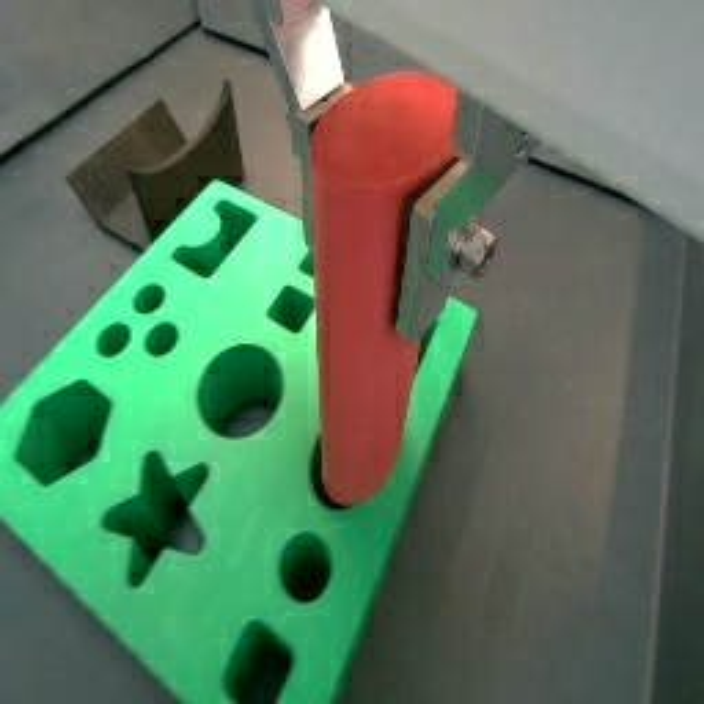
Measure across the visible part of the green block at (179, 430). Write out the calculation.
Actual size ~ 23.6 cm
Edges: (41, 361), (398, 540)
Size in the image = sqrt((398 - 41)**2 + (540 - 361)**2) = 399 px
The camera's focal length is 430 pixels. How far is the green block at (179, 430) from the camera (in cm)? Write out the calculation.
Distance from the camera = focal length * actual size / size in the image = 430 * 23.6 / 399 = 25.4 cm
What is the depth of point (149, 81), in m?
0.538
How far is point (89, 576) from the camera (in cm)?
21.1
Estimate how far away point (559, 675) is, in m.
0.236
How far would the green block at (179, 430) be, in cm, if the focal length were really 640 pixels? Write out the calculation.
Distance from the camera = focal length * actual size / size in the image = 640 * 23.6 / 399 = 37.9 cm
